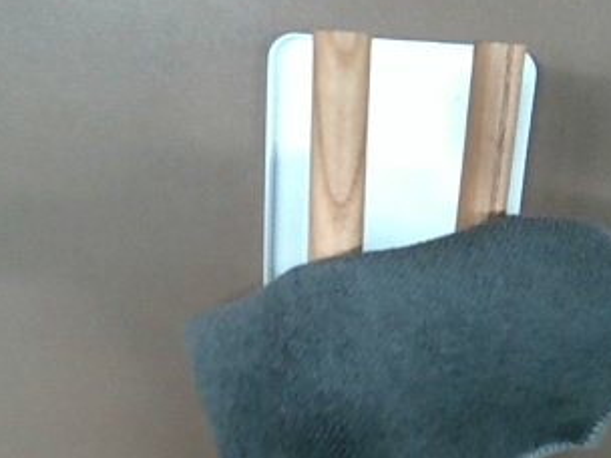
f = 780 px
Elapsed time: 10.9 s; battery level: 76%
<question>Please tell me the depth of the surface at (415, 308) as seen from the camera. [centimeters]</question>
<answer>20 centimetres.</answer>
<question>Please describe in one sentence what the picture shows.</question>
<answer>A dark grey cloth partly covers a white tray with two wooden strips across it, all resting on a plain brown surface.</answer>
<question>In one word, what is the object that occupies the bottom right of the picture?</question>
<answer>Cloth</answer>
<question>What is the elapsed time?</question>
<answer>The elapsed time is 10.9 seconds.</answer>
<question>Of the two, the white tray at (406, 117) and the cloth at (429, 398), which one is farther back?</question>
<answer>The white tray.</answer>
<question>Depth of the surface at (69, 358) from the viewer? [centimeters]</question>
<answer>36 centimetres.</answer>
